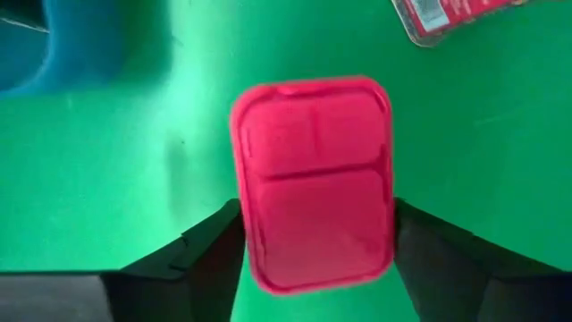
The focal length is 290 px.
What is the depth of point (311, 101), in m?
0.081
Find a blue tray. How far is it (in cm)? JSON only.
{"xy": [68, 58], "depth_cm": 11.0}
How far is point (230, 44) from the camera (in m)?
0.148
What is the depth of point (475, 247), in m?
0.067
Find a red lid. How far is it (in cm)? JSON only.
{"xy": [310, 126], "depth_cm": 8.2}
